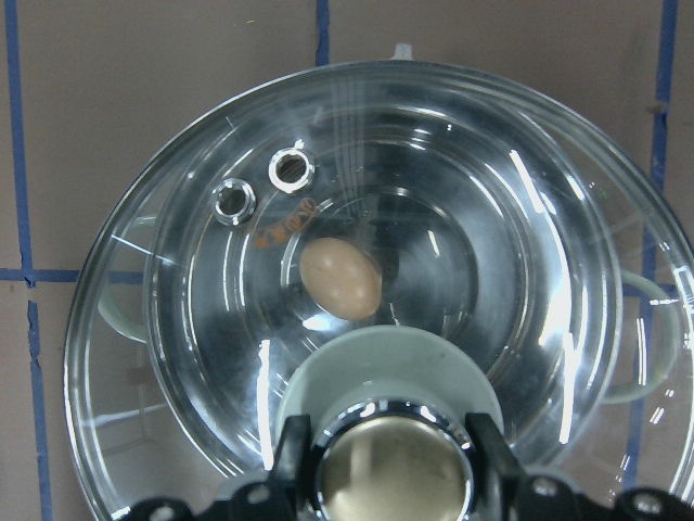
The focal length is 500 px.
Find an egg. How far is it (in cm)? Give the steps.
Pixel: (341, 277)
Edge pixels: (304, 251), (377, 306)
Span in pixels = √((377 - 304)² + (306 - 251)²) = 91 px
True span ≈ 5.7 cm
Distance from the camera = focal length · true span / span in pixels = 500 · 5.7 / 91 = 31.3 cm
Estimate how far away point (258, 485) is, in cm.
11.3
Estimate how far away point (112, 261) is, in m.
0.206
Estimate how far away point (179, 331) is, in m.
0.269
